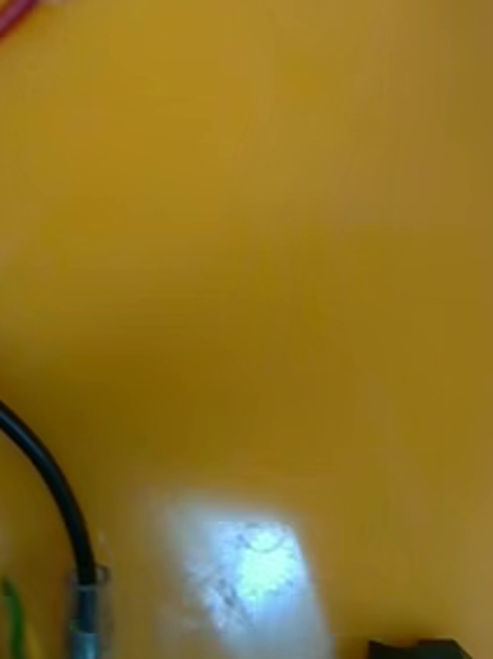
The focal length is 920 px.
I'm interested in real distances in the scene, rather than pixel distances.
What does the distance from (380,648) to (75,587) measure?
0.035 m

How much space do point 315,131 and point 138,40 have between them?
1.7 cm

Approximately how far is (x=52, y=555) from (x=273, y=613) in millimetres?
25

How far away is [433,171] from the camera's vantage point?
81mm

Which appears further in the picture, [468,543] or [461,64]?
[468,543]

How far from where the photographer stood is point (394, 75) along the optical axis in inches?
3.03

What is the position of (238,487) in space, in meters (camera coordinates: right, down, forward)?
(-0.001, 0.016, 0.095)

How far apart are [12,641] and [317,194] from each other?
58 mm

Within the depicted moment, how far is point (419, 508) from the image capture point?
9.9 cm

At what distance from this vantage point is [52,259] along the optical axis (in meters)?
0.081

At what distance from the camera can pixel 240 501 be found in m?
0.096

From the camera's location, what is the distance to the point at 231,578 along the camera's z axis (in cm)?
10.1

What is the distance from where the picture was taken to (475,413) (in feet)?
0.309

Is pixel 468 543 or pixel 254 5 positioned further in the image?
pixel 468 543

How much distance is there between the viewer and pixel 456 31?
7.6 cm

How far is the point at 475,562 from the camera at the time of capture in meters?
0.103

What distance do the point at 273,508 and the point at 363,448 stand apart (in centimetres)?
1.1

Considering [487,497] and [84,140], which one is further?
[487,497]

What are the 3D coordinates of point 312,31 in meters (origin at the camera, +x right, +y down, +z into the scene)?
(0.005, -0.025, 0.074)

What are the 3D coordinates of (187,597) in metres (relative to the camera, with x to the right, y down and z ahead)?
(-0.007, 0.028, 0.101)
